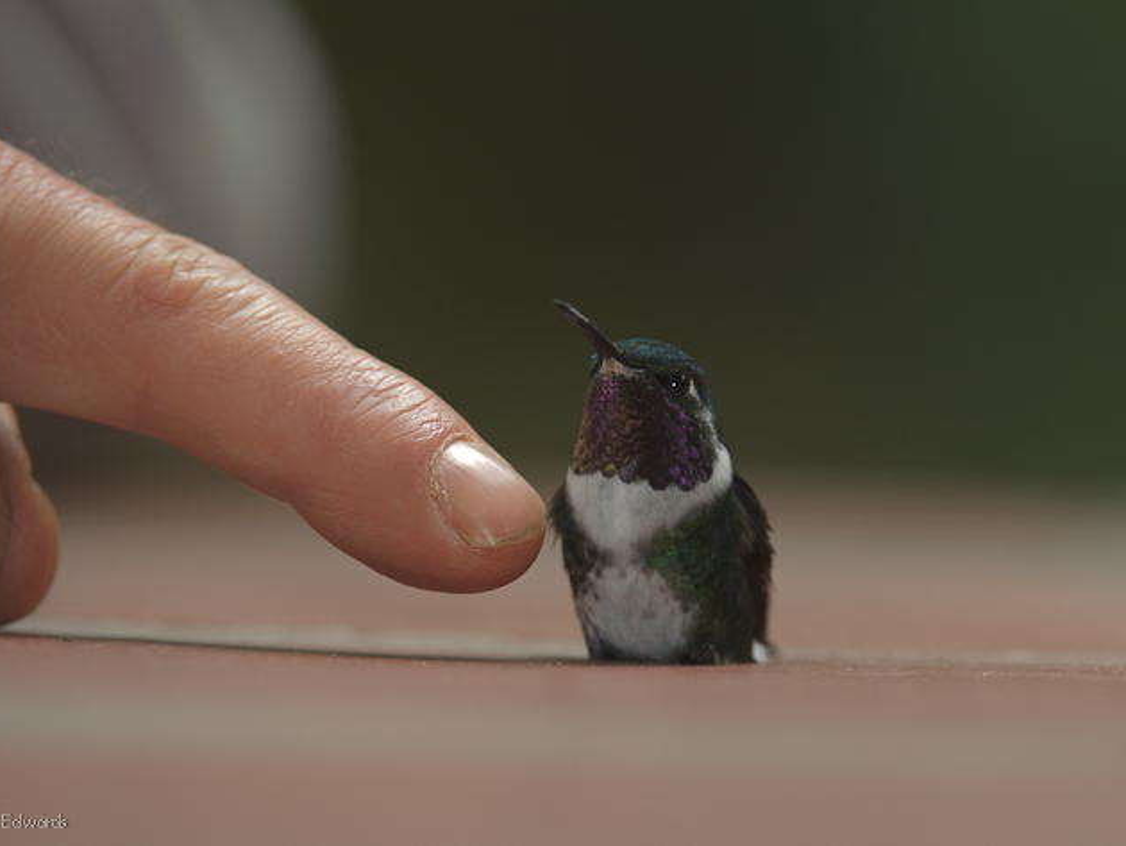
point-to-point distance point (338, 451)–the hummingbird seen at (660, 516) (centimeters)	4
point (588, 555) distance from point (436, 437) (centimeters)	2
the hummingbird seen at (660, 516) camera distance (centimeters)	14
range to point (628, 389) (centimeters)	15
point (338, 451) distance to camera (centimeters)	14
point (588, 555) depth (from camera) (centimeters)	15
